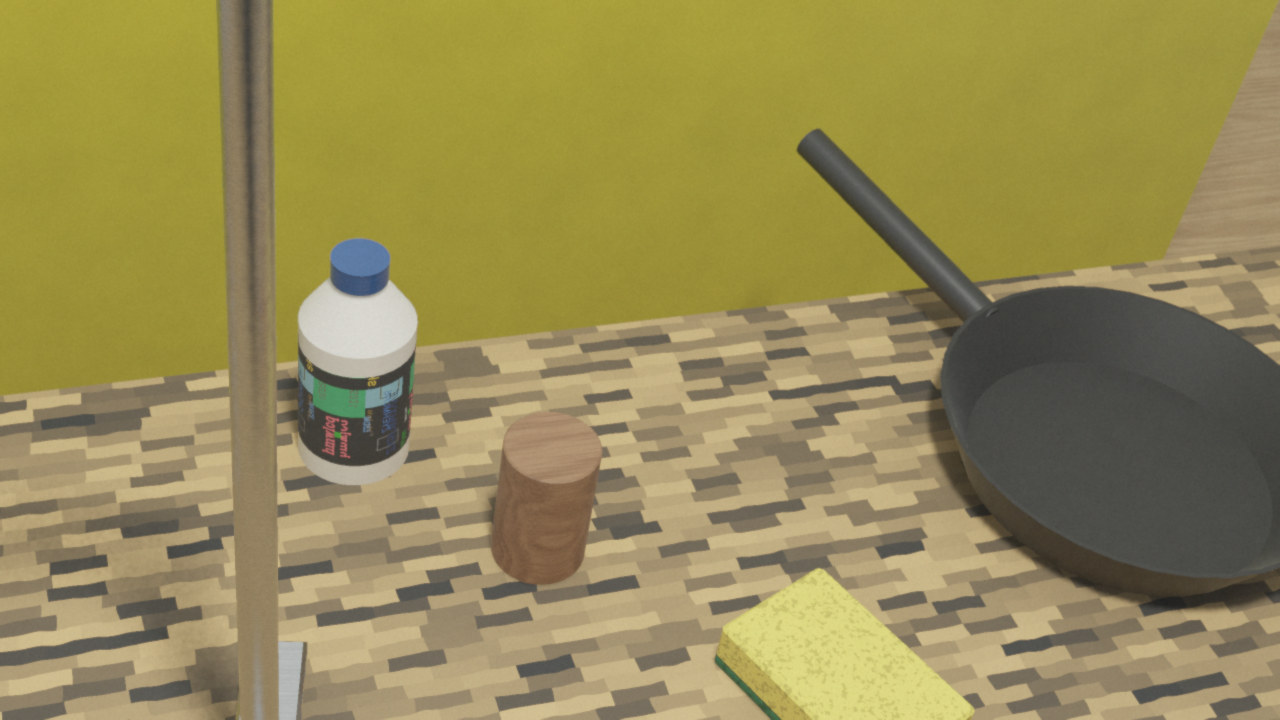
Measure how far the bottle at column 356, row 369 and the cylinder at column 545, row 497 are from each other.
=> 11.9 cm
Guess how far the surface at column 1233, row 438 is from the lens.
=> 105.2 cm
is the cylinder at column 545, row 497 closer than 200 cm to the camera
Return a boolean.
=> True
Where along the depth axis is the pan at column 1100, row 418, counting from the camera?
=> 104.8 cm
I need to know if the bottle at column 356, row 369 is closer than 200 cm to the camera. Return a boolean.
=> True
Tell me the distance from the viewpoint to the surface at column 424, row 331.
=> 135.3 cm
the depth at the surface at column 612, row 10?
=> 120.0 cm
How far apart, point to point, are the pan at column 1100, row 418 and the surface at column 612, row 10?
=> 44.3 cm
